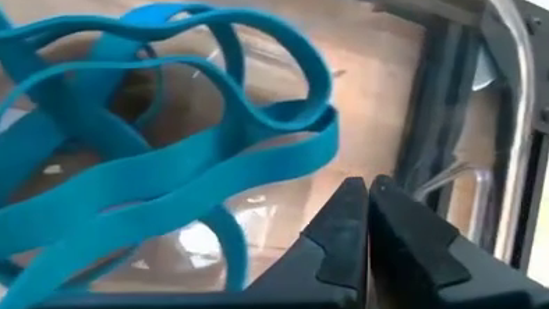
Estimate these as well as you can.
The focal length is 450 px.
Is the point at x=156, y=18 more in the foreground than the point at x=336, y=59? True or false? True.
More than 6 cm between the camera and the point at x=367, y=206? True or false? True.
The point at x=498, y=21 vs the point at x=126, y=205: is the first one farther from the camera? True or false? True.
